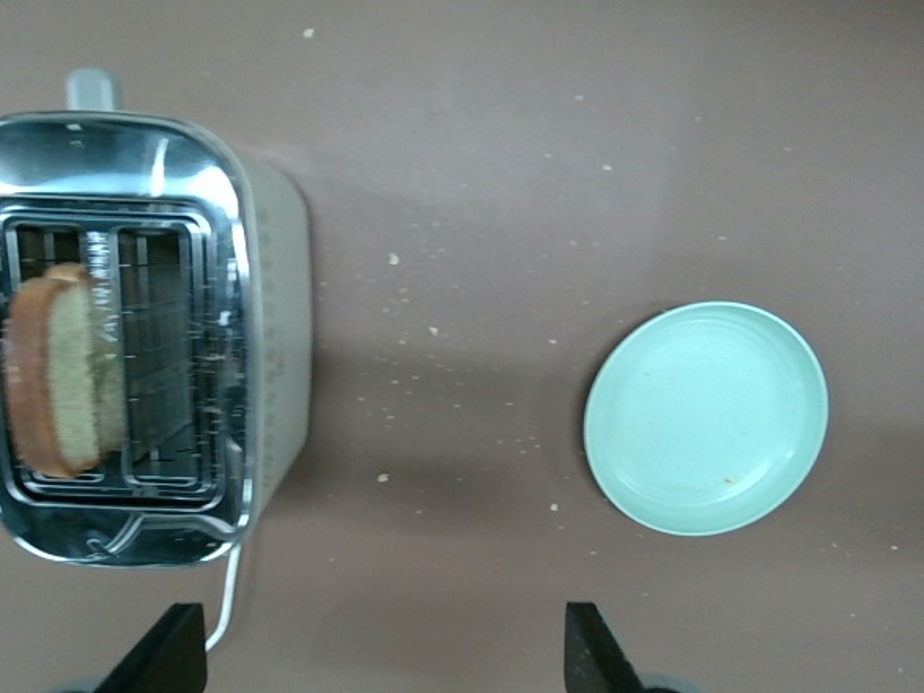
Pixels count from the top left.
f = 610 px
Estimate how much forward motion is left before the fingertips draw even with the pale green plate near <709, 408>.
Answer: 349 mm
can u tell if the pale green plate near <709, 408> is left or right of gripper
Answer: right
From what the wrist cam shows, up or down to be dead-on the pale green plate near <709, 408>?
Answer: up
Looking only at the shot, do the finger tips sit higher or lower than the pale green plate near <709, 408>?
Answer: lower
